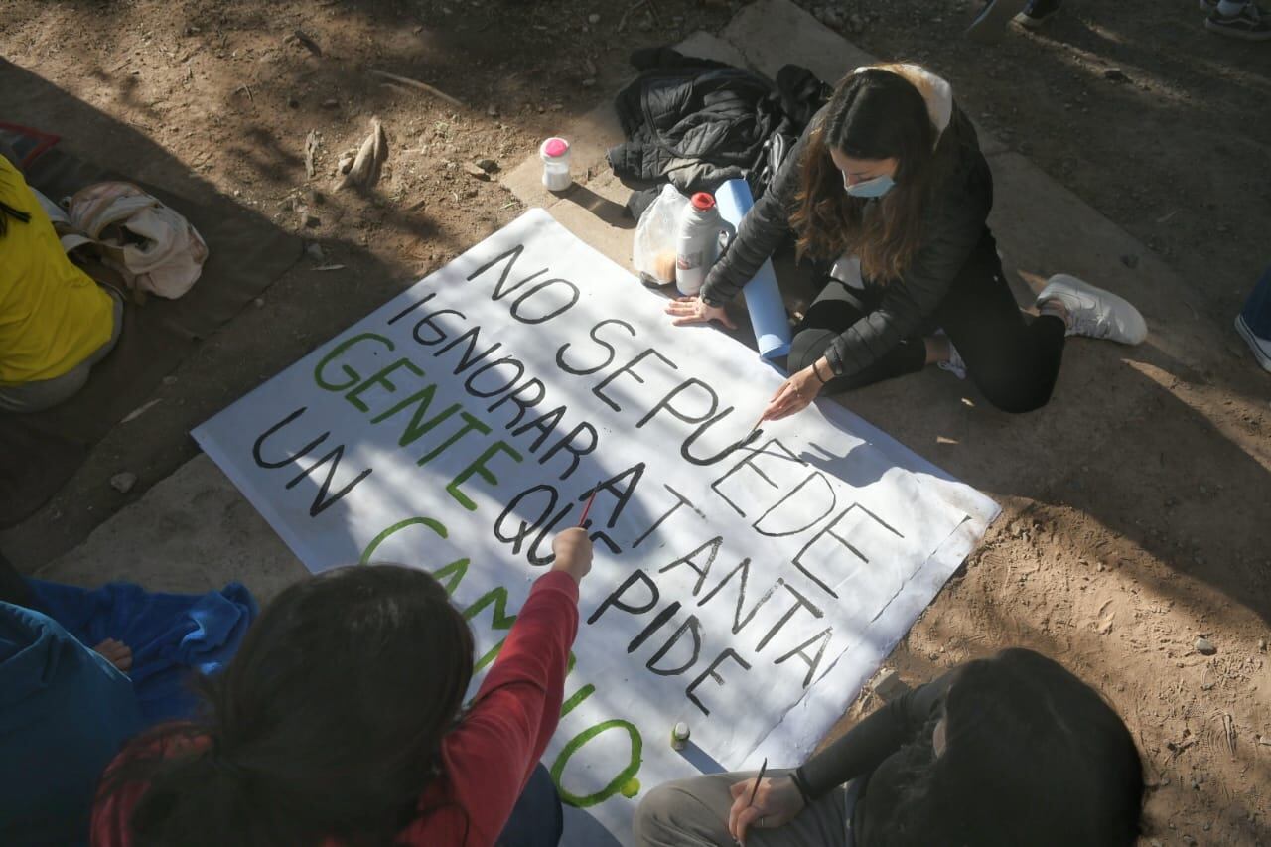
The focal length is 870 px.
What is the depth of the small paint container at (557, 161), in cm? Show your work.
Edges: (553, 136), (557, 192)
Actual span ≈ 22.7 cm
Apparent span = sqrt((557 - 553)^2 + (192 - 136)^2) = 56 px
Depth = focal length * actual span / apparent span = 870 * 22.7 / 56 = 352.7 cm
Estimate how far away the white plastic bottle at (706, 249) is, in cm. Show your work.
Edges: (714, 198), (679, 294)
Actual span ≈ 35.9 cm
Apparent span = sqrt((714 - 679)^2 + (294 - 198)^2) = 102 px
Depth = focal length * actual span / apparent span = 870 * 35.9 / 102 = 306.2 cm
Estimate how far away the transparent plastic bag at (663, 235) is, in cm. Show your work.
Edges: (667, 183), (649, 285)
Actual span ≈ 38.3 cm
Apparent span = sqrt((667 - 649)^2 + (285 - 183)^2) = 104 px
Depth = focal length * actual span / apparent span = 870 * 38.3 / 104 = 320.4 cm
